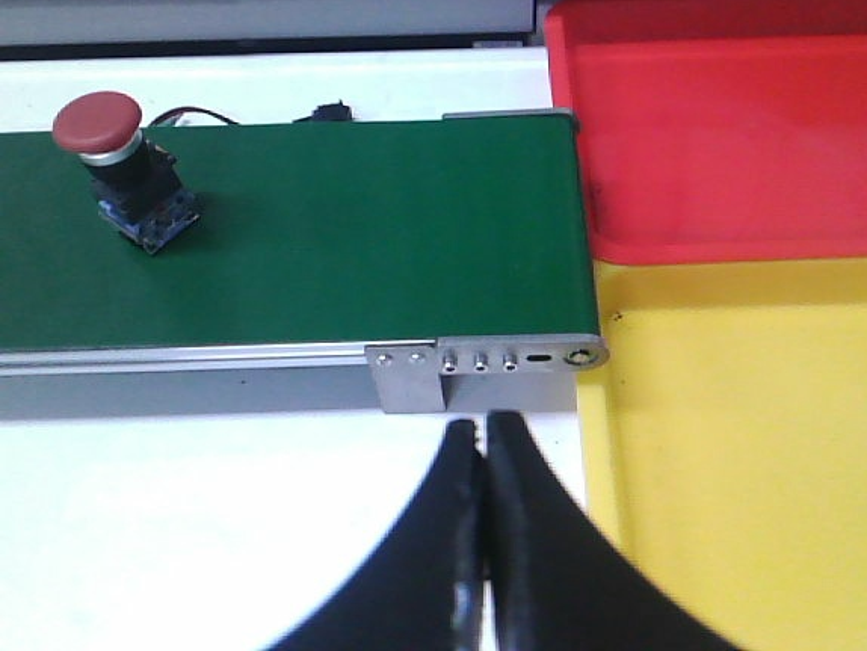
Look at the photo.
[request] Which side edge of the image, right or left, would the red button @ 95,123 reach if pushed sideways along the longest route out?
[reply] right
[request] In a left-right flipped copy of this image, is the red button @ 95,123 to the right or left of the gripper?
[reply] right
